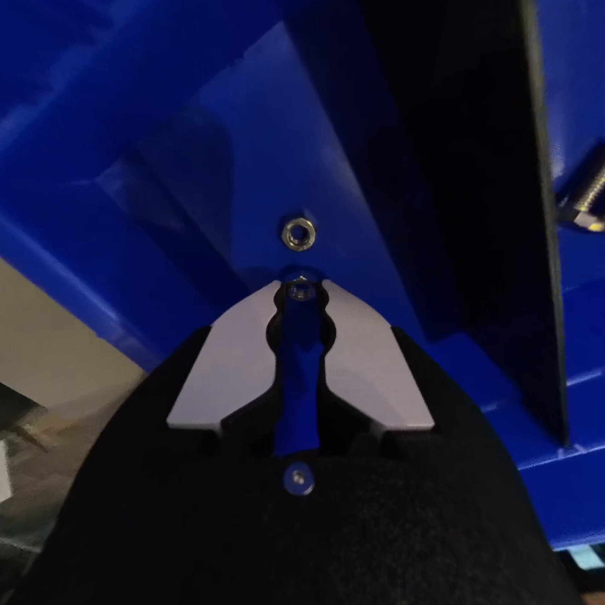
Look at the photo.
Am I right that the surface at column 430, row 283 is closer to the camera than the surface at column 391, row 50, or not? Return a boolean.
false
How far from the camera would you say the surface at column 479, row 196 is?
Estimated at 3.3 in.
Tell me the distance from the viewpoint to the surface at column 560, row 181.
It's about 4.9 in away.
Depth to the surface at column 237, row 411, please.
It's about 2.6 in away.
